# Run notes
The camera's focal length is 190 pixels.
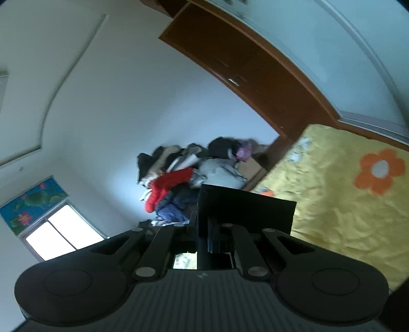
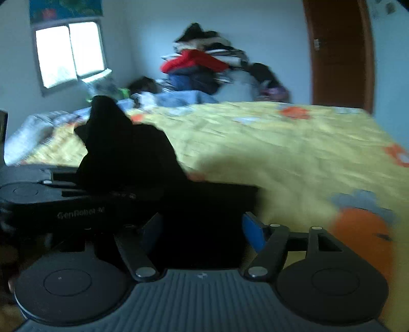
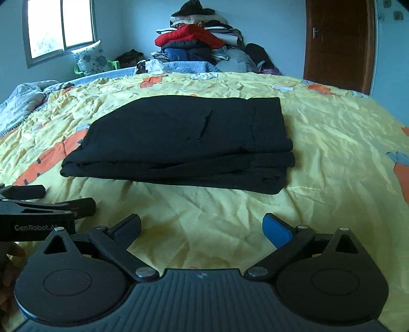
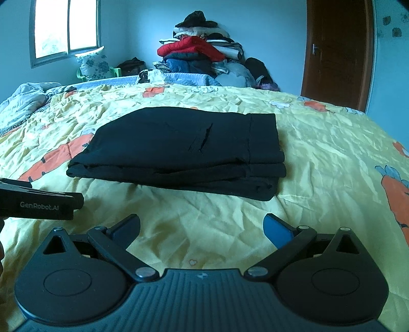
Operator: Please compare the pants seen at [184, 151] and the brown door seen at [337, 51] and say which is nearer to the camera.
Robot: pants
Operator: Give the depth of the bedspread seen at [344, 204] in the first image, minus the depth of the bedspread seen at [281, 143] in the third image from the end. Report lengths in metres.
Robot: -0.10
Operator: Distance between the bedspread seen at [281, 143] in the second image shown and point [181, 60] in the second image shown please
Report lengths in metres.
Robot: 1.69
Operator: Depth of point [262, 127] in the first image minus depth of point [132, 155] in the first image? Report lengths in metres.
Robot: -0.39
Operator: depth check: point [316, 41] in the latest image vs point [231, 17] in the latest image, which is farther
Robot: point [231, 17] in the latest image
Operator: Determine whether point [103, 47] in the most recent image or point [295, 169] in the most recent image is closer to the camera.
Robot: point [295, 169] in the most recent image
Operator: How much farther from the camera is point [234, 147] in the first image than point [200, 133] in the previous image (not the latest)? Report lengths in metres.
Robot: 1.88
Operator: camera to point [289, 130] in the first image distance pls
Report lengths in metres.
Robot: 2.09
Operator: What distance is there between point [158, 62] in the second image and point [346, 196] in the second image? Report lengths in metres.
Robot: 2.94
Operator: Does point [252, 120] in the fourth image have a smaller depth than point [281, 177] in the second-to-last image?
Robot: no
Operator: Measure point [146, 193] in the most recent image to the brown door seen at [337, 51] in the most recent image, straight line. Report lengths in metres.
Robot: 2.56
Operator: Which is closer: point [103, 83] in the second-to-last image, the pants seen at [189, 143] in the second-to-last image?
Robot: pants seen at [189, 143] in the second-to-last image
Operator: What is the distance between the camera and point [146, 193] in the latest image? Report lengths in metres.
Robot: 0.20
